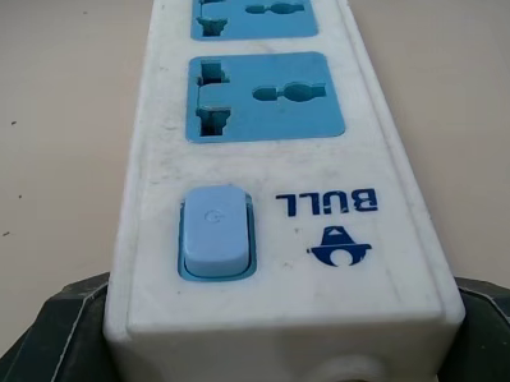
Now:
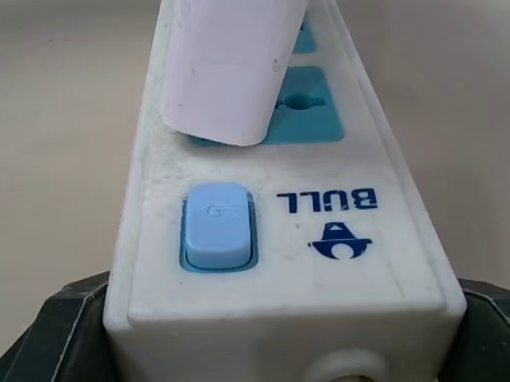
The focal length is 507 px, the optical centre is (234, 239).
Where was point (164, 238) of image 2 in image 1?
moved
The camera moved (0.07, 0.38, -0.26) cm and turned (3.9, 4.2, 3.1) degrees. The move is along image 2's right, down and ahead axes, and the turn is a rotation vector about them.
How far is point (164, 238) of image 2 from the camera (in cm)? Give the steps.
In image 1: it moved, so can't triangulate
Depth by eye ~ 8.2 cm
